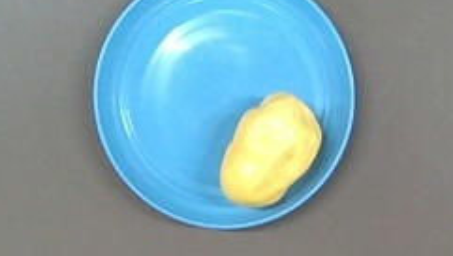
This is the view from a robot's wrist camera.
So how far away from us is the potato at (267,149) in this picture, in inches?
~20.9 in.
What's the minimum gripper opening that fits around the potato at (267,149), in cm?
~6.0 cm.
